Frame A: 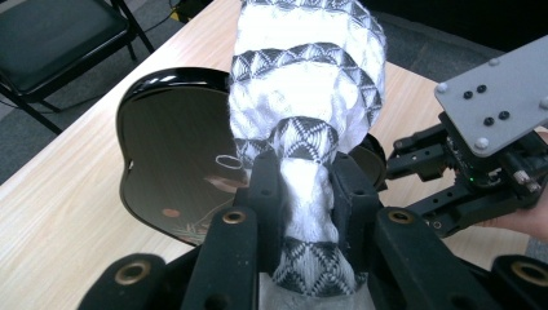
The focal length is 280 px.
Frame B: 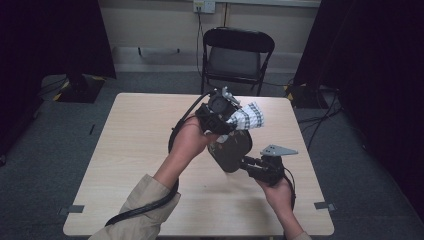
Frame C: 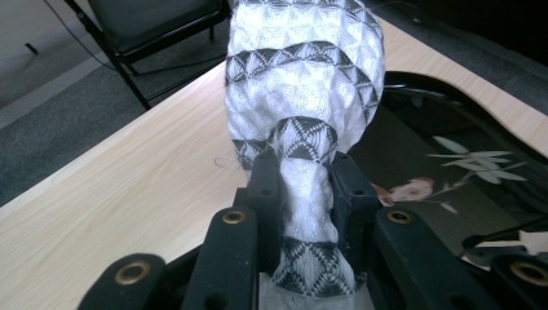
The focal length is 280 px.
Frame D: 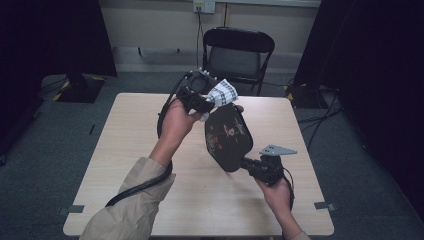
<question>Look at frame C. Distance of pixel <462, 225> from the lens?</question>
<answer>337 millimeters</answer>
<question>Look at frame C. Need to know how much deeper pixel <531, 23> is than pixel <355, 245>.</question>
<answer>884 millimeters</answer>
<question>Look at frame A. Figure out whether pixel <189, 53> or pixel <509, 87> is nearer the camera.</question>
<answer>Pixel <509, 87></answer>
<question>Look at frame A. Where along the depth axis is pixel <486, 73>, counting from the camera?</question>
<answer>168 millimeters</answer>
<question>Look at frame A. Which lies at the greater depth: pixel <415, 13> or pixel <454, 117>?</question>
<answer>Pixel <415, 13></answer>
